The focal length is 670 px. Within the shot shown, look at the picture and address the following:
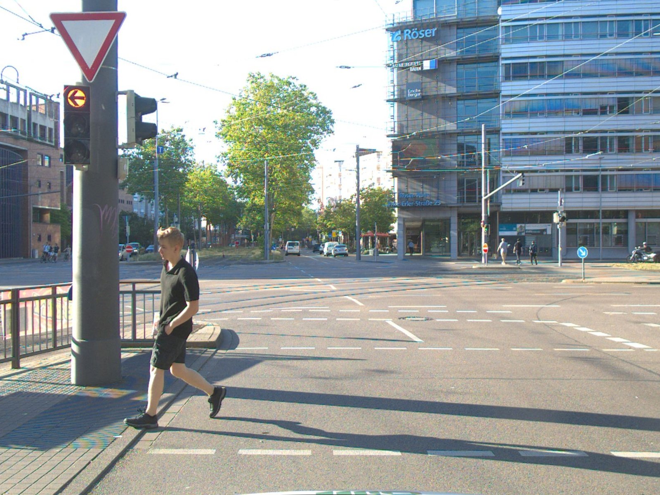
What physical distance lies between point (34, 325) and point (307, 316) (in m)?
6.76

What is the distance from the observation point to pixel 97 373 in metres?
7.30

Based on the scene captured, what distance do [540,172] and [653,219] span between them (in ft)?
36.0

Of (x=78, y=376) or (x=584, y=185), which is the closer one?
(x=78, y=376)

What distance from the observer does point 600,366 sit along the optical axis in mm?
8703

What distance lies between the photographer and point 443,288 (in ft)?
78.2

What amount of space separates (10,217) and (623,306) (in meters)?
72.6

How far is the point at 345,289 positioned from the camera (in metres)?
23.5

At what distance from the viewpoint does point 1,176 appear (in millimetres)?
72683

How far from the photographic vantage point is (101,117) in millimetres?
7315

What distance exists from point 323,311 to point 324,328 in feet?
10.4

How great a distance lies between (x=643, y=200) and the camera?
58857 mm

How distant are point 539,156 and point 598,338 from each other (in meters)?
51.3

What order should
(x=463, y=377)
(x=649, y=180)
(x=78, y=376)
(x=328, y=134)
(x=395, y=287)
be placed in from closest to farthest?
(x=78, y=376)
(x=463, y=377)
(x=395, y=287)
(x=649, y=180)
(x=328, y=134)

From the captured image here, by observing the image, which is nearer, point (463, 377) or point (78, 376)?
point (78, 376)

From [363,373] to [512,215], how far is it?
57015 millimetres

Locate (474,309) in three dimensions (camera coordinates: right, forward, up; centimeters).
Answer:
(350, 1609, -142)

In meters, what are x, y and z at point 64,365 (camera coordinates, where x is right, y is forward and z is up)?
(-3.42, 8.58, -1.44)

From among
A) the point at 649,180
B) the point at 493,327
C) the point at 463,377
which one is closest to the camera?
the point at 463,377

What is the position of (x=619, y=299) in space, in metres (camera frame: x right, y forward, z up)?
(8.17, 18.74, -1.39)

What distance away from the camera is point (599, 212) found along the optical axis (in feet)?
193

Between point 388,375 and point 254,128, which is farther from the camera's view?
point 254,128

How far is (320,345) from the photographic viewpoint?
34.0ft
